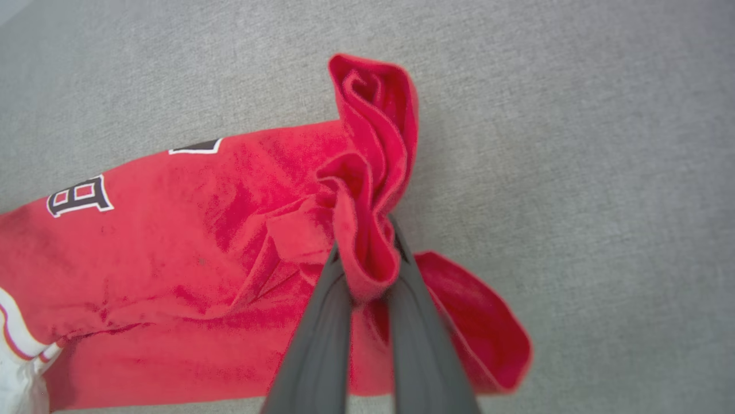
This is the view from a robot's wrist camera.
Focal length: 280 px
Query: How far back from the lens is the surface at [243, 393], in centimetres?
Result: About 15.4 centimetres
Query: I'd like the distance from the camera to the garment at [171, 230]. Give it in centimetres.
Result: About 16.0 centimetres
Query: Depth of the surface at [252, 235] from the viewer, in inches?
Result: About 5.8 inches
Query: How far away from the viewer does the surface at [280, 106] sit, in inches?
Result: About 6.5 inches
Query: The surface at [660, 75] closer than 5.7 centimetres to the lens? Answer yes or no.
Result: No
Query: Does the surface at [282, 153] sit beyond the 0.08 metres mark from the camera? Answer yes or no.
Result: Yes
